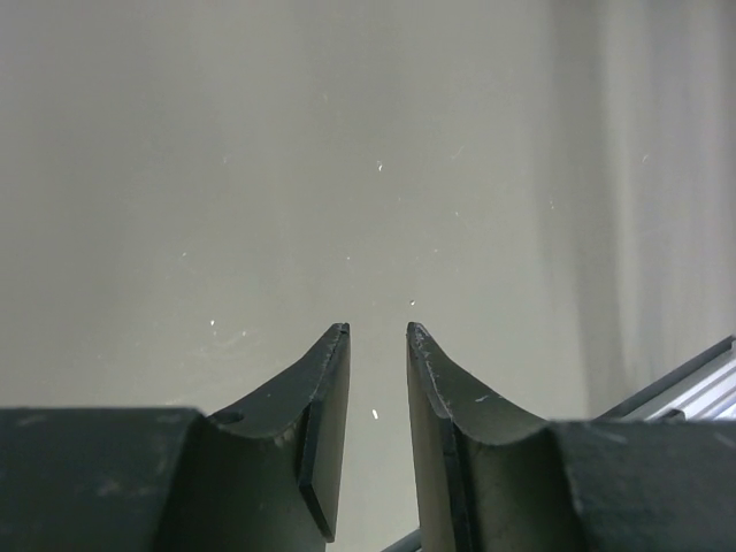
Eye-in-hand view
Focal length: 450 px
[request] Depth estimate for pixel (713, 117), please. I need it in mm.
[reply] 525 mm.
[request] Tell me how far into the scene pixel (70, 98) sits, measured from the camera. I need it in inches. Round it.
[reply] 9 in.
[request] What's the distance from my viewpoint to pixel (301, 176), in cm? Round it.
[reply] 29 cm.
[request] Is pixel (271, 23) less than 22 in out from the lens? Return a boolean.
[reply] True
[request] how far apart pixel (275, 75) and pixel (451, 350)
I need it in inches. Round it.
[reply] 10 in.
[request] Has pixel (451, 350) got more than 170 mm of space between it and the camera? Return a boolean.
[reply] True
